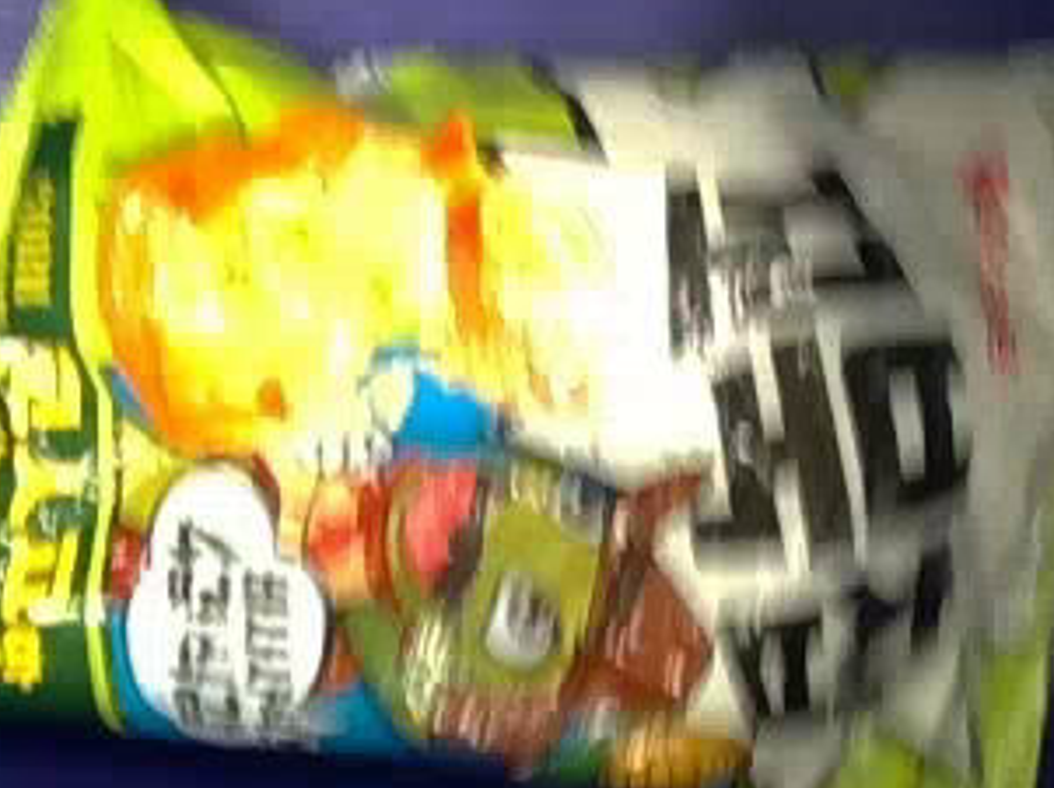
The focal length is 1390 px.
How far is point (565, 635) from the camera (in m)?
0.249
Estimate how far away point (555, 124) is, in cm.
26.0
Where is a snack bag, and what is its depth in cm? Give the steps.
Position in the image: (541, 464)
Edge pixels: (453, 757), (552, 64)
Size in pixels = √((552 - 453)² + (757 - 64)²) = 700 px
Real size ≈ 13.3 cm
Depth = focal length × real size / size in pixels = 1390 × 13.3 / 700 = 26.4 cm
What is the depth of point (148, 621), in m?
0.251
